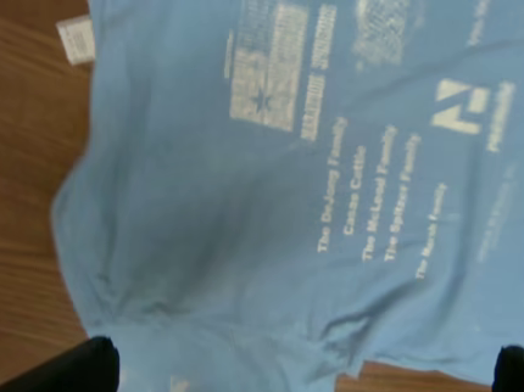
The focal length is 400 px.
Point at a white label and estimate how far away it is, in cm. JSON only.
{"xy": [76, 29], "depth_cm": 28.8}
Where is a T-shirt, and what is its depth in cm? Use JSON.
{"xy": [382, 183], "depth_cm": 33.6}
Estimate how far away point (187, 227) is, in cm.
32.8
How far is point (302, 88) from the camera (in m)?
0.313
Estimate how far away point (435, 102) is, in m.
0.326
